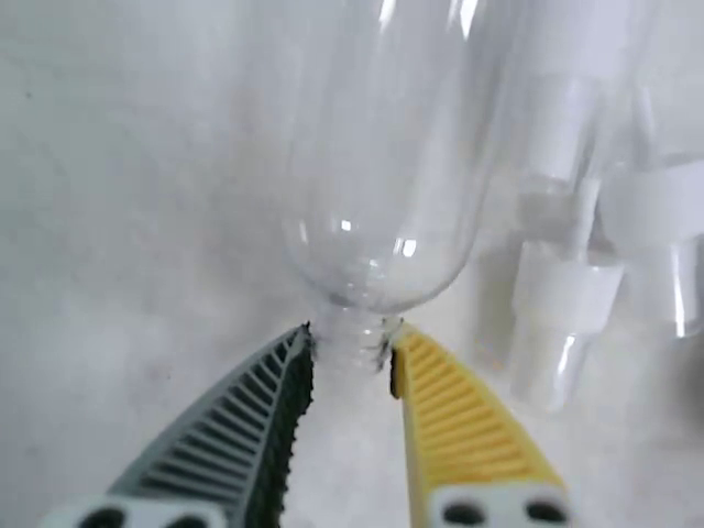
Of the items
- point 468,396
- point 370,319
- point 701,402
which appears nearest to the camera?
point 468,396

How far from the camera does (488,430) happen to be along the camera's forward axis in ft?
0.312

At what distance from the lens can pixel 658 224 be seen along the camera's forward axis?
0.419 ft

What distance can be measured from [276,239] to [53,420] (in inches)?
3.36

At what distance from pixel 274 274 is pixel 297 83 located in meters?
0.052

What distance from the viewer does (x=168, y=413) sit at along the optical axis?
14.7 cm

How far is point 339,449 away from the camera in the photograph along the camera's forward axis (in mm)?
149

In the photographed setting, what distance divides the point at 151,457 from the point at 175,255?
65 millimetres

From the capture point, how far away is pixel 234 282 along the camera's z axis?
0.462 ft

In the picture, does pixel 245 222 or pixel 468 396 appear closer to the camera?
pixel 468 396

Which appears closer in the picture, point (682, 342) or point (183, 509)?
point (183, 509)

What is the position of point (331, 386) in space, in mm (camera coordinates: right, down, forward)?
(-6, 36, 146)

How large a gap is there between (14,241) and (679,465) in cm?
20.6

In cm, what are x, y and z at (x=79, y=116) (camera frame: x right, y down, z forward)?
(-7.3, -4.0, 13.3)

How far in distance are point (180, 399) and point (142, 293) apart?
0.033 metres

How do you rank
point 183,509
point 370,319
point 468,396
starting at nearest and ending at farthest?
point 183,509 < point 468,396 < point 370,319

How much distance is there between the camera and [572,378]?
13.9 cm

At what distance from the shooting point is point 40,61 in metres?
0.131

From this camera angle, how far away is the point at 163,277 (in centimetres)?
14.0

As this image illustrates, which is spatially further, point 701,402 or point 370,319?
point 701,402

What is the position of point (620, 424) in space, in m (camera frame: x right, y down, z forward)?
(0.080, 0.048, 0.149)

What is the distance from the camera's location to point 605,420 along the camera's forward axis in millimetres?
149

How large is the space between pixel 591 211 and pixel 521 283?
0.089ft
